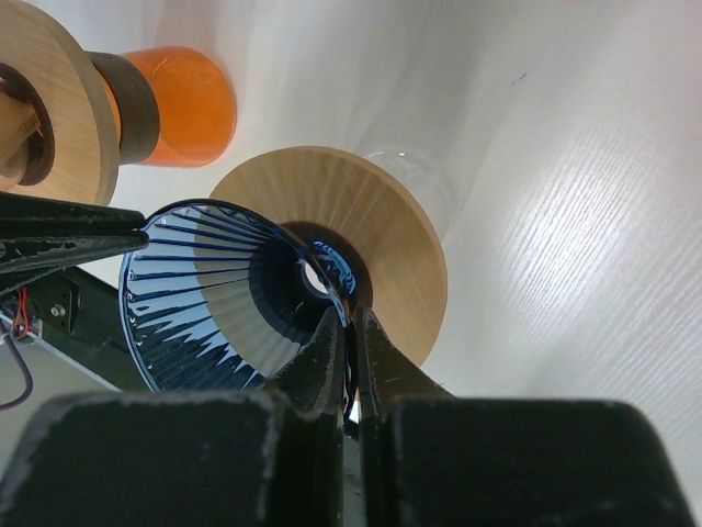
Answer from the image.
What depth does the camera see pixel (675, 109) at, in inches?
9.5 inches

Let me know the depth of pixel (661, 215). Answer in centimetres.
26.0 centimetres

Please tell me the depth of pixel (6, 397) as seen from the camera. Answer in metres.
0.579 metres

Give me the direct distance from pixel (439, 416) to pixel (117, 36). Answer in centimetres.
41.7 centimetres

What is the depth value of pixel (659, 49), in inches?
9.2 inches

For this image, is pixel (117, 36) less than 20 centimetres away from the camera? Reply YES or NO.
NO

